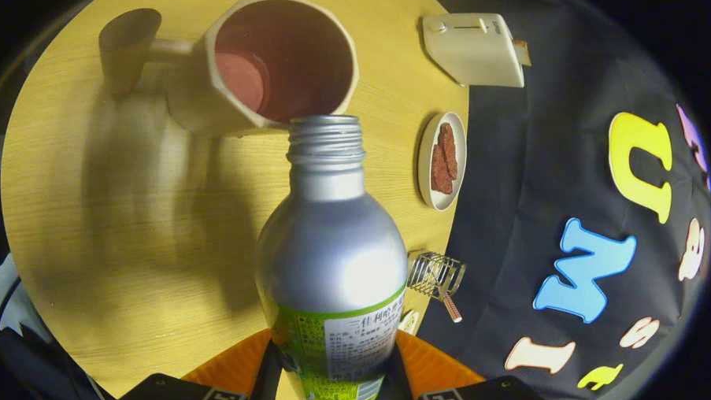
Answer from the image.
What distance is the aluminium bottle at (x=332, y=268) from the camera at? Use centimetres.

7.7 centimeters

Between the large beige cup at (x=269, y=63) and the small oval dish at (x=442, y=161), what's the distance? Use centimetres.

36.5 centimeters

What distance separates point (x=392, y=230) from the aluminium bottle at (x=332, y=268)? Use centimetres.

3.0 centimeters

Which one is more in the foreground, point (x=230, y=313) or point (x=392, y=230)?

point (x=392, y=230)

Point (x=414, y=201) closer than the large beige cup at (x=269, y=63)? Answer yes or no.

no

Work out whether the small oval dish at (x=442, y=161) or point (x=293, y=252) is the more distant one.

the small oval dish at (x=442, y=161)

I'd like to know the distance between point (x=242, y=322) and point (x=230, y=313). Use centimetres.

2.3 centimeters

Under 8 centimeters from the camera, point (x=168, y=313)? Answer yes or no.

no

